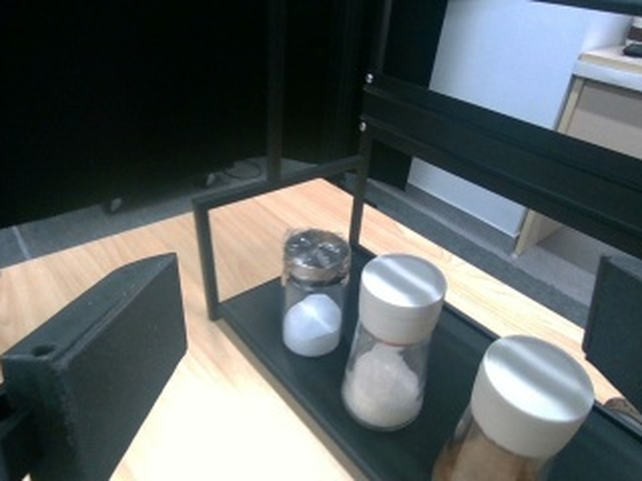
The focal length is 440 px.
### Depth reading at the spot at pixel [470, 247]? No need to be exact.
Depth: 71 inches.

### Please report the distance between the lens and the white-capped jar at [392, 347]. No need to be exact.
Close to 12 inches.

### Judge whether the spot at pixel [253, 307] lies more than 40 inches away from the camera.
no

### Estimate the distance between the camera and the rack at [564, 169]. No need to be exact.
Maybe 12 inches.

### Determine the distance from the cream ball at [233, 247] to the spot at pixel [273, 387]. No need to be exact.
I'd need a view that shows the cream ball, and this one doesn't.

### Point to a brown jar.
[510, 421]

